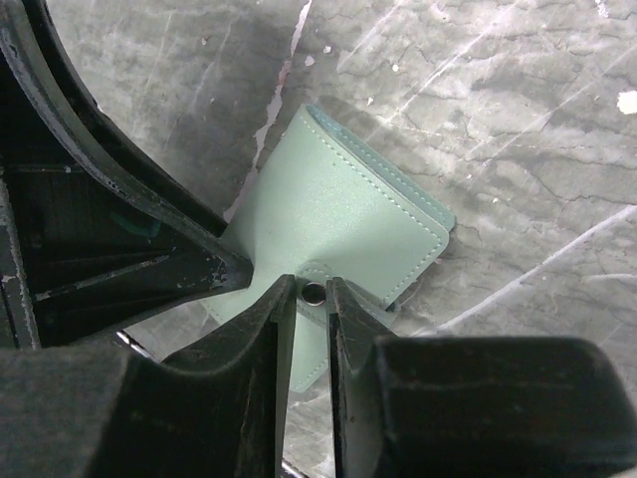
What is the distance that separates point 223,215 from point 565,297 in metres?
0.152

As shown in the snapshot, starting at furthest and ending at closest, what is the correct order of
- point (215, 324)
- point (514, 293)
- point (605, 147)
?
point (215, 324) > point (514, 293) > point (605, 147)

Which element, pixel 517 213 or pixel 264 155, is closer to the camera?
pixel 517 213

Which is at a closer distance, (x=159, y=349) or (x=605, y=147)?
(x=605, y=147)

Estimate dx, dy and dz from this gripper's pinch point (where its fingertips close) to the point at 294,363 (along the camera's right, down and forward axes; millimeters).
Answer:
(-11, 39, 21)

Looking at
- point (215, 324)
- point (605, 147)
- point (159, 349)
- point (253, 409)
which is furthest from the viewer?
point (159, 349)

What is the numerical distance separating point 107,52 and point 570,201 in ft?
0.733

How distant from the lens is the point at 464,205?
147 mm

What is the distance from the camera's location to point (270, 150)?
6.89 inches

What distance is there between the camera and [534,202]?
13.7cm

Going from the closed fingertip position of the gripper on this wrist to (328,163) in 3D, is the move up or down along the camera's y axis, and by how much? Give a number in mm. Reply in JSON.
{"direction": "up", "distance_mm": 43}

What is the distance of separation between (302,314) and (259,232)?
1.51 inches

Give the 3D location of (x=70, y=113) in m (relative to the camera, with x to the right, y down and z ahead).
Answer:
(-0.066, -0.032, 0.100)

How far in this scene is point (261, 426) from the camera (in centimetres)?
7.3

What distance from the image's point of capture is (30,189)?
0.338 ft

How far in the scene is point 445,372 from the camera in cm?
3.2

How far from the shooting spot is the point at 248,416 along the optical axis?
0.203ft

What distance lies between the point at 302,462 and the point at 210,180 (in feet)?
0.523

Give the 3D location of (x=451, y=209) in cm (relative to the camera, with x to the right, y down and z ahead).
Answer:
(4.8, -1.0, 14.9)

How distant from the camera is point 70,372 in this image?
33 mm

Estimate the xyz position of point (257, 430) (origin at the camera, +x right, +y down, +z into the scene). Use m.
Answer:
(-0.012, 0.035, 0.069)

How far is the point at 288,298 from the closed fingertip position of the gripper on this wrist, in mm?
27

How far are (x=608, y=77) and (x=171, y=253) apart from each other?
0.505 feet

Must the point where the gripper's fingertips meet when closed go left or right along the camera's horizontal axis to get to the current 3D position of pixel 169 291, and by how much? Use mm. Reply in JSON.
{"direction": "left", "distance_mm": 56}

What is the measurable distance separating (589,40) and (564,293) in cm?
8.4

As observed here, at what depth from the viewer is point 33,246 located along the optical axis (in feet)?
0.366

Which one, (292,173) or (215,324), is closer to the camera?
(292,173)
